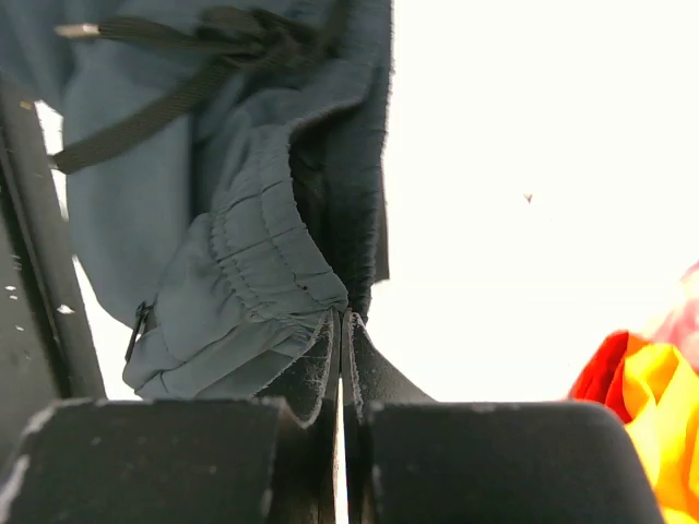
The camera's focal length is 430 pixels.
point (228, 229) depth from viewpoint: 6.9 inches
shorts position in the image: (251, 274)
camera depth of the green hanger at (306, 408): green hanger not visible
